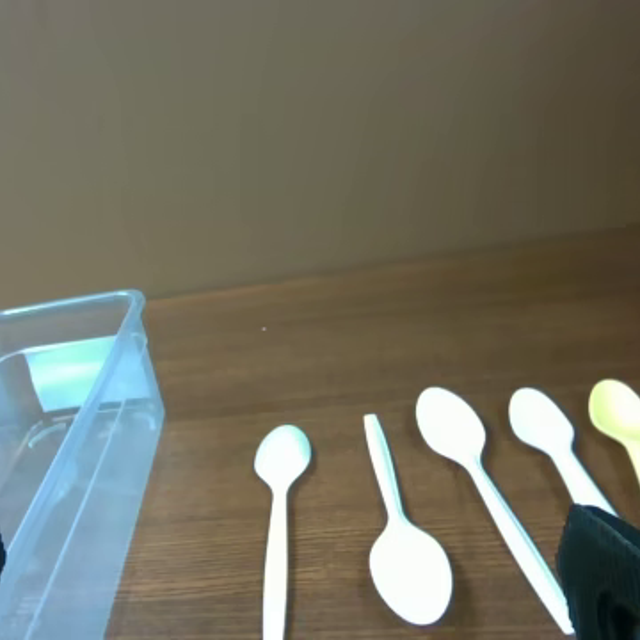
How far is the white spoon at <287, 450> in front of your fingers, counting only the gripper's forward direction? 23.5 cm
How far to the side of the end effector does the white spoon at <287, 450> lie? 0.4 cm to the right
